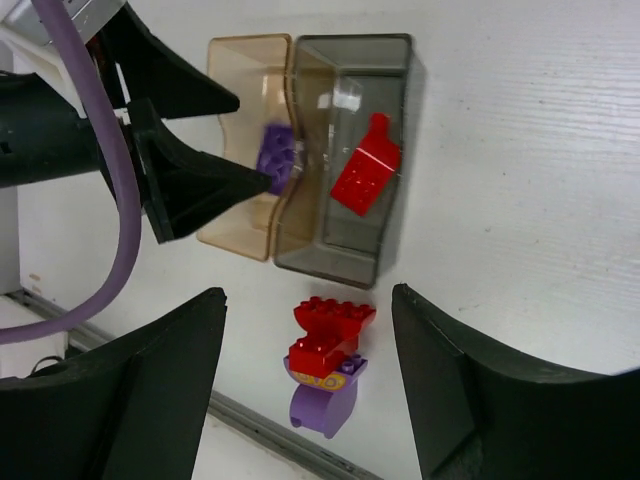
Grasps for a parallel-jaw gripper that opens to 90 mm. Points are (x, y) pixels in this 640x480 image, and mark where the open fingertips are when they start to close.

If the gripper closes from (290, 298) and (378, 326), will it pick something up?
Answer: No

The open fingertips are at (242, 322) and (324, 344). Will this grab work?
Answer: No

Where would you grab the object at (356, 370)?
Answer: [[281, 351], [373, 375]]

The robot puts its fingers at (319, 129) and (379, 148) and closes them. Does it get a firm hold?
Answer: No

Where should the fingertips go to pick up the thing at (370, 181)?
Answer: [[348, 155], [413, 178]]

